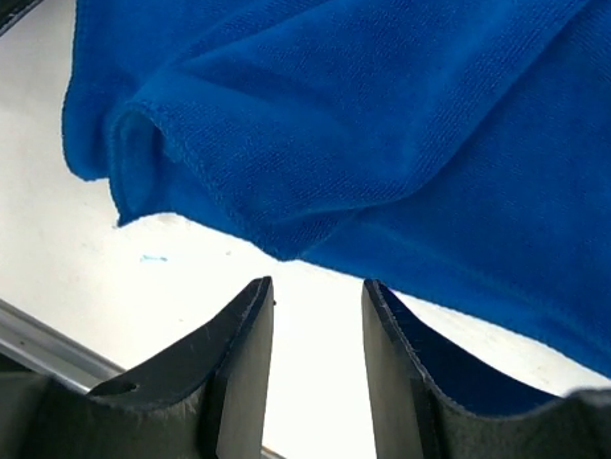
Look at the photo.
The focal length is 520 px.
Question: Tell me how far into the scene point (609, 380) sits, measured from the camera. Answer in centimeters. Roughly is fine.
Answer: It's 21 cm away.

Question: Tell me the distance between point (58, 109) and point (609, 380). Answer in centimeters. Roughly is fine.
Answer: About 27 cm apart.

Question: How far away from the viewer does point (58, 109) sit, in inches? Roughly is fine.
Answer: Roughly 10 in from the viewpoint.

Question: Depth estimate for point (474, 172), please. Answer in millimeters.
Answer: About 180 mm.

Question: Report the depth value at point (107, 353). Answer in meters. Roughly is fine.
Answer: The depth is 0.30 m.

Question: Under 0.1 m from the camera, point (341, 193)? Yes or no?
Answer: no

